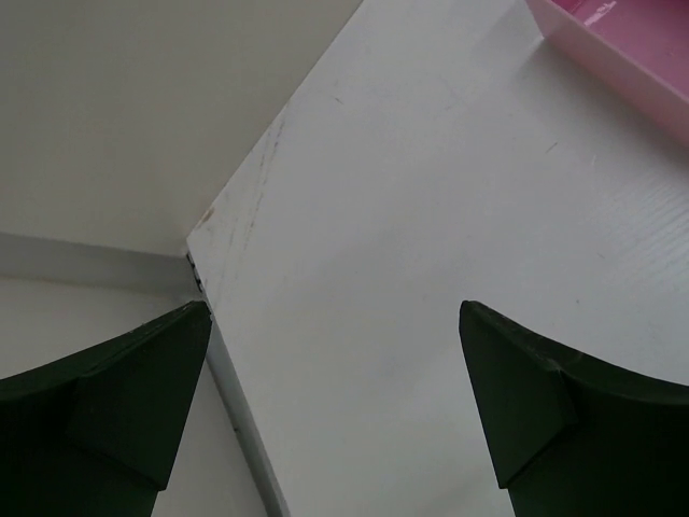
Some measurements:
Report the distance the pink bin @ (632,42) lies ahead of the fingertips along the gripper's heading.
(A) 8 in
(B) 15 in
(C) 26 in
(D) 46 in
(A)
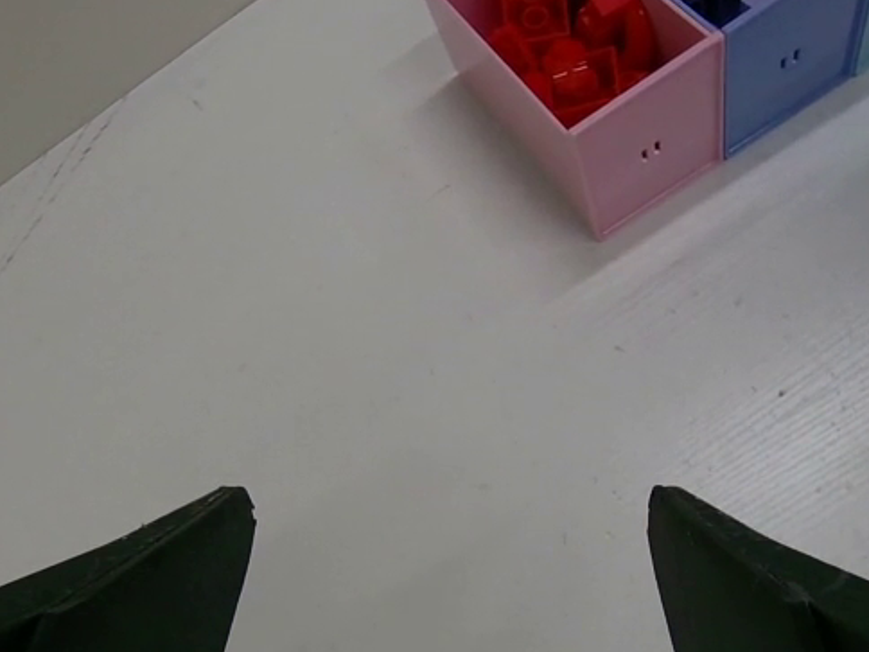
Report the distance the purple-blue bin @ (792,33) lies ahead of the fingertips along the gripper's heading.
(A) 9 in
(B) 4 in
(A)
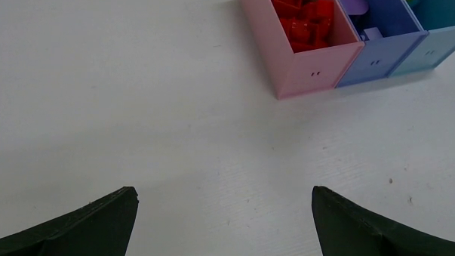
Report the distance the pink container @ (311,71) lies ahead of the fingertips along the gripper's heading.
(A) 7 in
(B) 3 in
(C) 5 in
(A)
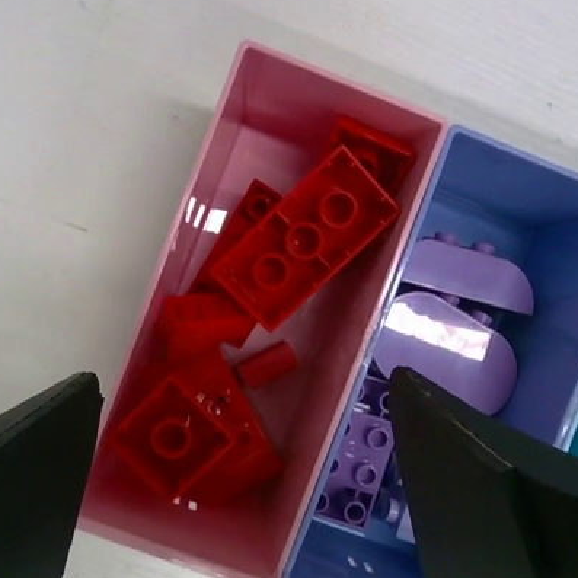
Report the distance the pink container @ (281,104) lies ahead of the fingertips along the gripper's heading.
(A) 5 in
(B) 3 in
(A)
